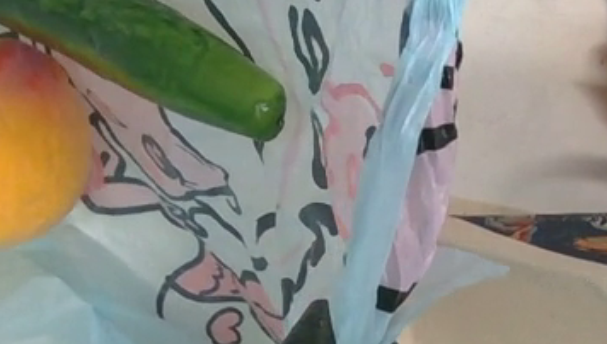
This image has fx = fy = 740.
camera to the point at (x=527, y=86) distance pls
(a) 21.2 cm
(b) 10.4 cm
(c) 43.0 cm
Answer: c
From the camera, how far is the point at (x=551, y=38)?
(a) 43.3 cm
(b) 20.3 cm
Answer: a
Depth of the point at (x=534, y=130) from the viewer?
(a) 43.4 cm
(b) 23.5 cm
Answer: a
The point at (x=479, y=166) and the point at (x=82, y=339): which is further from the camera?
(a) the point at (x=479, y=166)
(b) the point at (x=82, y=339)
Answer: a
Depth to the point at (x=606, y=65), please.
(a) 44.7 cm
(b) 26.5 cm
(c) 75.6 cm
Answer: a
